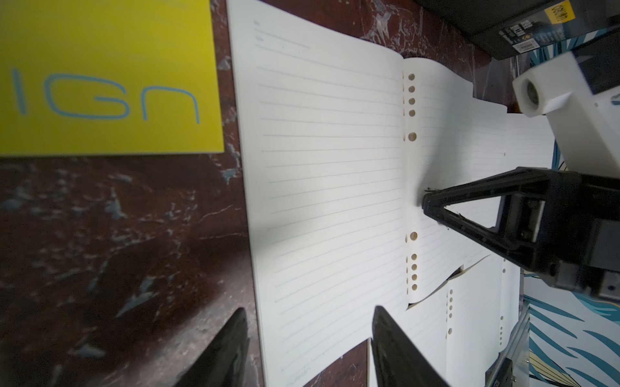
- I'm the arm. In my wrist camera, how far is the page @ (319, 82) above or below where I'm pointing?
A: up 8.4 centimeters
B: down 8.4 centimeters
- A
- Along the direction of approach, how far does the page @ (319, 82) lie ahead of the tips?
A: 16.1 centimeters
B: 9.0 centimeters
- B
- Is the page @ (319, 82) left or right of the gripper, and by how much, in cm?
- Right 0.7 centimeters.
